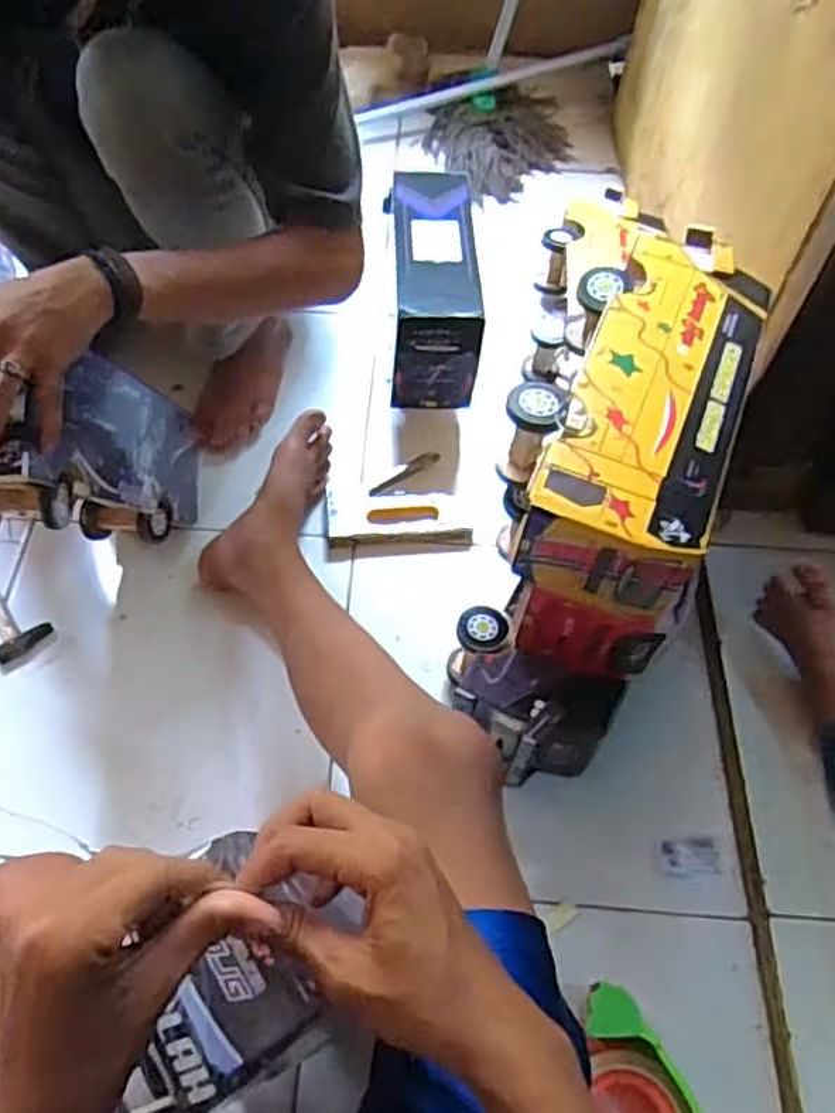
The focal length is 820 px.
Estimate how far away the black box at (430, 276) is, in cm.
108.2
